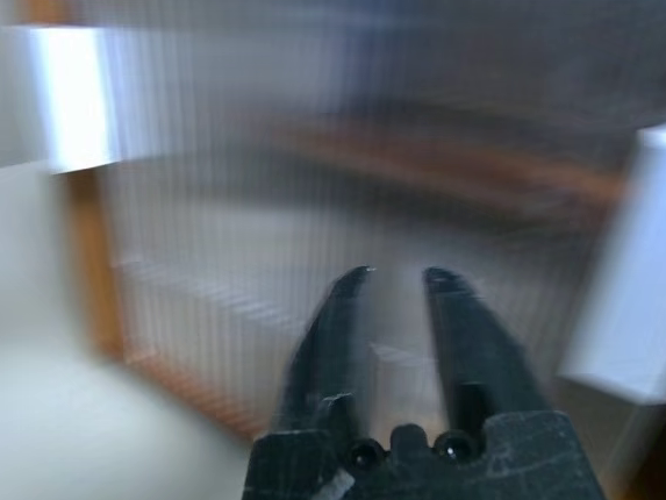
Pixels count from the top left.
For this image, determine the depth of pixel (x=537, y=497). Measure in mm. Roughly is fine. 58
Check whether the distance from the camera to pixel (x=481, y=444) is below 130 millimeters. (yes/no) yes
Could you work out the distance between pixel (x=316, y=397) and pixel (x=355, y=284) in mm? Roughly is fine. 53
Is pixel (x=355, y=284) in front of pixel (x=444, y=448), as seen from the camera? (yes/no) no
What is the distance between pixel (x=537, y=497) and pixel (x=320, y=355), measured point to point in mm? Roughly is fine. 40
